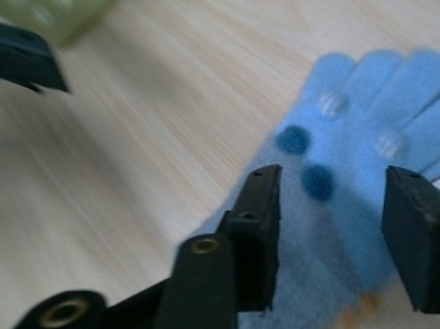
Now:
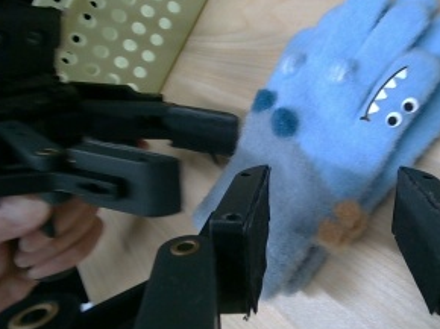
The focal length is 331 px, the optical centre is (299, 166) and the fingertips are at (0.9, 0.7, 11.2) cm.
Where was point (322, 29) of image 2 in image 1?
[369, 74]
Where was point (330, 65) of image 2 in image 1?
[378, 132]
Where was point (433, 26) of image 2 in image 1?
out of view
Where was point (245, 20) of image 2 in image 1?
out of view
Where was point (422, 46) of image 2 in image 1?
out of view
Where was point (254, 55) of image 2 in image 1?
[257, 40]
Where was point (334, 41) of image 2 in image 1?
[385, 102]
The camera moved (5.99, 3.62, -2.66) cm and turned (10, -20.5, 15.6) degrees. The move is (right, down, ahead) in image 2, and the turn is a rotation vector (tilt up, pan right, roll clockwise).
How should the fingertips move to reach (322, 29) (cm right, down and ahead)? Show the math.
Match in image 1: (369, 74)
Lens distortion: small
Without the rotation = (369, 74) rotated by (-10, 20.5, -15.6) degrees = (478, 92)
Disparity in x = 478 − 322 = 156 px
Pixels from centre = 478 − 299 = 179 px
Depth = (focal length × move right − pixels from centre × move ahead) ÷ disparity = (331 × 5.99 − 179 × (-2.66)) ÷ 156 = (1982.69 − (-476.14)) ÷ 156 = 2458.83 ÷ 156 = 15.8 cm
Right of the camera = (x − centre x) × depth ÷ focal length = (322 − 299) × 15.8 ÷ 331 = 1.1 cm
Down from the camera = (y − centre y) × depth ÷ focal length = (29 − 166) × 15.8 ÷ 331 = -6.5 cm
Offset = (right, down, depth) − fingertips = (1.1, -6.5, 15.8) − (0.9, 0.7, 11.2) = (0.2, -7.2, 4.6) cm
Between the fingers? no
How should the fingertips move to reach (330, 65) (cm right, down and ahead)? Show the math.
Match in image 1: (378, 132)
Lens distortion: small
Without the rotation = (378, 132) rotated by (-10, 20.5, -15.6) degrees = (512, 148)
Disparity in x = 512 − 330 = 182 px
Pixels from centre = 512 − 299 = 213 px
Depth = (focal length × move right − pixels from centre × move ahead) ÷ disparity = (331 × 5.99 − 213 × (-2.66)) ÷ 182 = (1982.69 − (-566.58)) ÷ 182 = 2549.27 ÷ 182 = 14.0 cm
Right of the camera = (x − centre x) × depth ÷ focal length = (330 − 299) × 14.0 ÷ 331 = 1.3 cm
Down from the camera = (y − centre y) × depth ÷ focal length = (65 − 166) × 14.0 ÷ 331 = -4.3 cm
Offset = (right, down, depth) − fingertips = (1.3, -4.3, 14.0) − (0.9, 0.7, 11.2) = (0.4, -5.0, 2.8) cm
Between the fingers? no
